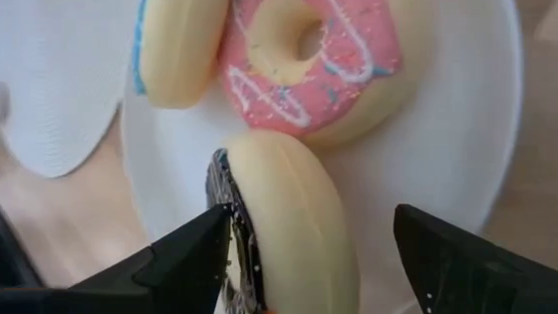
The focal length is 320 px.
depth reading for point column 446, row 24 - 0.095 meters.
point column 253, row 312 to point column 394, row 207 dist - 0.062 meters.
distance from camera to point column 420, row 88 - 0.105 meters.
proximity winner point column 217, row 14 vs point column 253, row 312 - Point column 253, row 312.
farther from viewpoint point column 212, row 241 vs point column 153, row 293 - Point column 212, row 241.
